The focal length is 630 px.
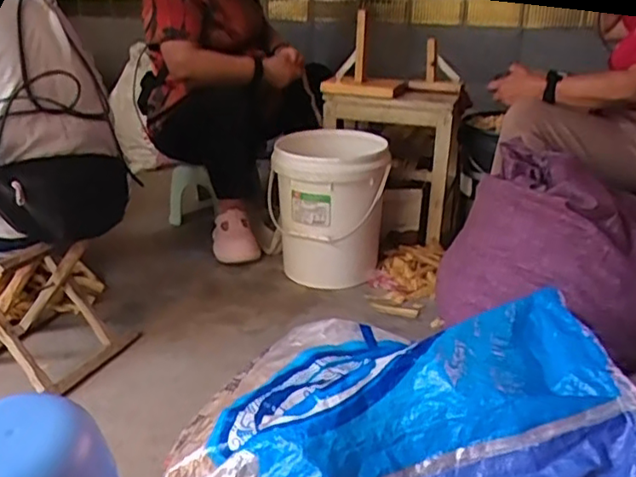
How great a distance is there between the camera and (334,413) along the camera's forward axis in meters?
0.668

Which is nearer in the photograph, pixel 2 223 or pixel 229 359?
pixel 2 223

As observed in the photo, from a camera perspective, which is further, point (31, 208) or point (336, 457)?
point (31, 208)

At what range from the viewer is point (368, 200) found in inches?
58.18

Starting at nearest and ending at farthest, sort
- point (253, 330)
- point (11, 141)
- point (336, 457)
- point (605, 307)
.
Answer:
point (336, 457), point (11, 141), point (605, 307), point (253, 330)

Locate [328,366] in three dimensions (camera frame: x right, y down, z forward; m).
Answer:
(0.013, 0.166, 0.811)

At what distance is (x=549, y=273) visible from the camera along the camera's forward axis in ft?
3.970

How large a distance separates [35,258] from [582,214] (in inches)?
39.57

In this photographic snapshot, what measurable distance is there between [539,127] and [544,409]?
3.083 feet

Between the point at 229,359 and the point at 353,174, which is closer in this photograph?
the point at 229,359

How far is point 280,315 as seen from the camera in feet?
4.807

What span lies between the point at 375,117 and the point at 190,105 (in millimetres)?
494

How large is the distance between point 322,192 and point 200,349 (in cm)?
44.6

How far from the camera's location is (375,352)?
0.838m

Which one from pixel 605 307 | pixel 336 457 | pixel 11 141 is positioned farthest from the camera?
pixel 605 307

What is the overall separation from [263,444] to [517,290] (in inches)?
28.92

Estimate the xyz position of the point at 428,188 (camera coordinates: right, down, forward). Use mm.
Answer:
(286, -129, 1633)

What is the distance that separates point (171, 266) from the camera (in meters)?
1.660

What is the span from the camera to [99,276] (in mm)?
1579

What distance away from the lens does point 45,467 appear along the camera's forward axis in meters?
0.258

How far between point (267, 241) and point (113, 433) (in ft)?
2.567

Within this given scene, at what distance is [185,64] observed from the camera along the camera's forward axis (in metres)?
1.566

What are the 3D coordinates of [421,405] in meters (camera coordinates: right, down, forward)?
(0.111, 0.181, 0.682)
